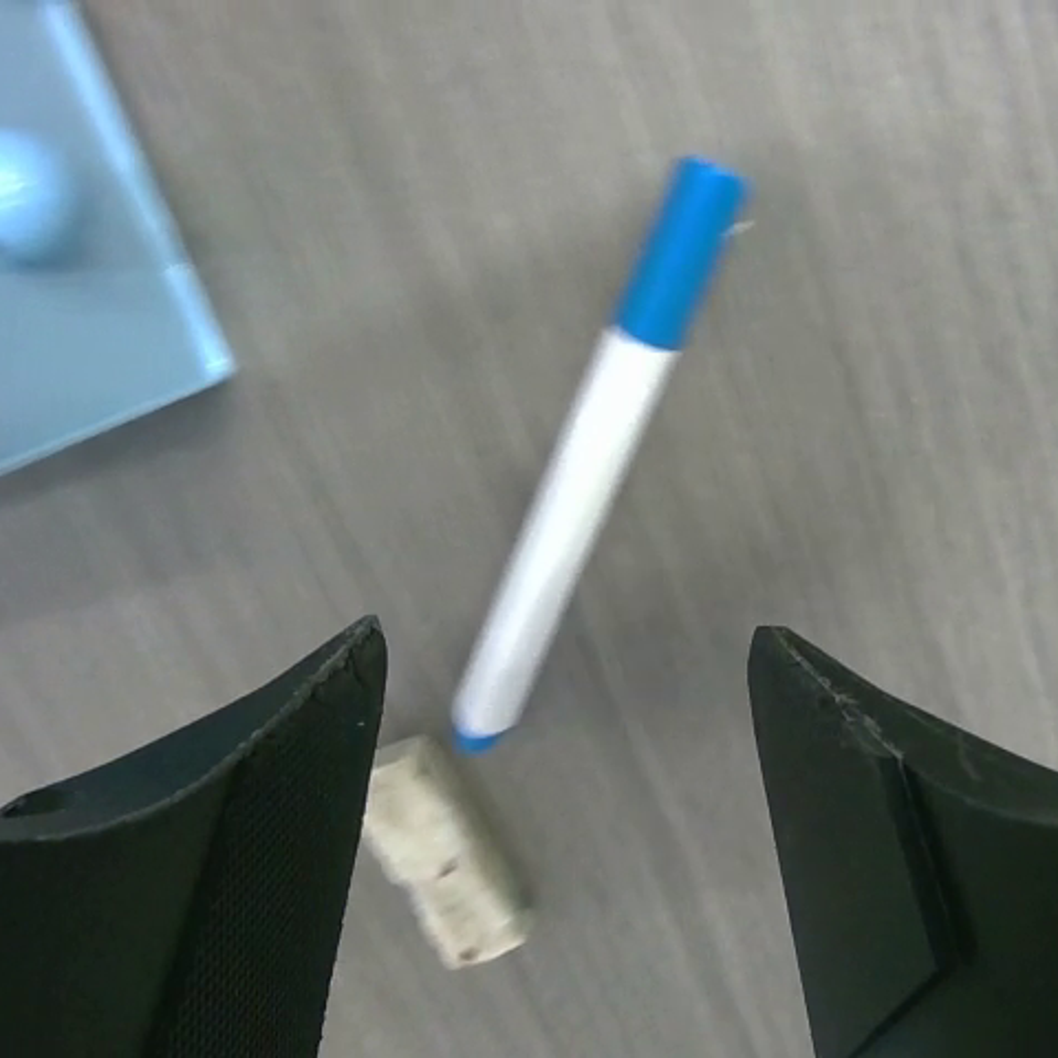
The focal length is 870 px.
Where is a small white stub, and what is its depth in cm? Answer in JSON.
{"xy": [450, 882], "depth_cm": 19.3}
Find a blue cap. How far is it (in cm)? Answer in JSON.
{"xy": [682, 254], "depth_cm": 14.3}
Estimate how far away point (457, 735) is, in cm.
19.0
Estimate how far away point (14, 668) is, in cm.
21.4
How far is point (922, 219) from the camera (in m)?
0.140
